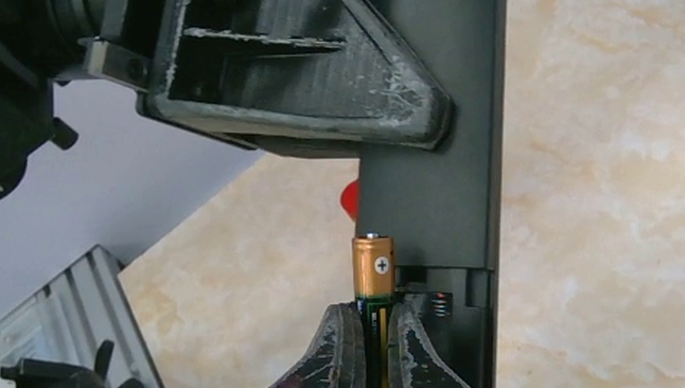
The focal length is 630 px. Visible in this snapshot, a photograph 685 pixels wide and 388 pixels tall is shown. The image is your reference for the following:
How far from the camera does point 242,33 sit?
0.612 ft

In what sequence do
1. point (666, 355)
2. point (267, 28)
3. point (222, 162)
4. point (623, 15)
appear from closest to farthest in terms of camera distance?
1. point (267, 28)
2. point (666, 355)
3. point (623, 15)
4. point (222, 162)

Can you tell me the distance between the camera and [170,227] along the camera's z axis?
771 mm

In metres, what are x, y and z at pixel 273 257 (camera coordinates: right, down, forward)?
(-0.065, 0.062, 0.605)

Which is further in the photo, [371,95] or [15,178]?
[15,178]

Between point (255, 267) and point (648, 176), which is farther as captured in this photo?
point (255, 267)

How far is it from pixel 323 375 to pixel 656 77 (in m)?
0.54

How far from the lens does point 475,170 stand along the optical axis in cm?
15.1

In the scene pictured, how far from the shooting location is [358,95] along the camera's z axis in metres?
0.16

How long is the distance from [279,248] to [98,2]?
0.41 meters

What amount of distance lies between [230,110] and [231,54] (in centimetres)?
2.2

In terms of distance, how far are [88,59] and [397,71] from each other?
8.9 centimetres

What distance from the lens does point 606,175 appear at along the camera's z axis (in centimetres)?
49.6

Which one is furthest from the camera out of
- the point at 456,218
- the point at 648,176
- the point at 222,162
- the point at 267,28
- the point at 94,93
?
the point at 222,162

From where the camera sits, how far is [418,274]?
152 millimetres

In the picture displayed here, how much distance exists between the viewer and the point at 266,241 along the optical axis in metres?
0.62

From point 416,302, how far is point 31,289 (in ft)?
2.26

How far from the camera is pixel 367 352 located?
109 mm

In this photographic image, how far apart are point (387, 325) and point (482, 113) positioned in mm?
60

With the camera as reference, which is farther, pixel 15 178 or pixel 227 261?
pixel 227 261

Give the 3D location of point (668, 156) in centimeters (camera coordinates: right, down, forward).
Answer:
(26.1, -3.0, 48.1)

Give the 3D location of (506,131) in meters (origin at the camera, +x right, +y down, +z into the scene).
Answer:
(0.153, -0.057, 0.572)

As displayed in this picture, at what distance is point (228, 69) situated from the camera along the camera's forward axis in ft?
0.61
